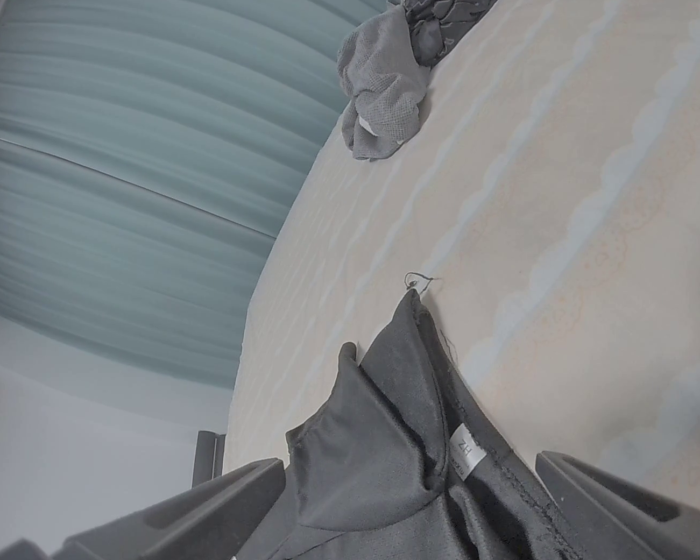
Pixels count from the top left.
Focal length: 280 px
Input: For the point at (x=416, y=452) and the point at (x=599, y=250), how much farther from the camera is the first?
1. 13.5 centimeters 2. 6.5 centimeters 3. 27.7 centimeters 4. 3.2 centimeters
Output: 4
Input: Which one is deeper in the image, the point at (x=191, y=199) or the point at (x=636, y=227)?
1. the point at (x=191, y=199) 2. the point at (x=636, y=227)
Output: 1
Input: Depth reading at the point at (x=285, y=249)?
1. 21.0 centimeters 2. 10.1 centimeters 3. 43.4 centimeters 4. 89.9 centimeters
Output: 4
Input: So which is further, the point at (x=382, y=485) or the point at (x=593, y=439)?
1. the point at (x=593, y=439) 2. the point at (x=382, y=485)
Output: 2
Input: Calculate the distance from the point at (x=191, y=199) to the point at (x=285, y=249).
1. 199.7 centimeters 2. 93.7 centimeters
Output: 2
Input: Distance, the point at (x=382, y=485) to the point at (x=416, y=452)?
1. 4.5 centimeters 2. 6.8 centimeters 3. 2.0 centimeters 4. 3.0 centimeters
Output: 4
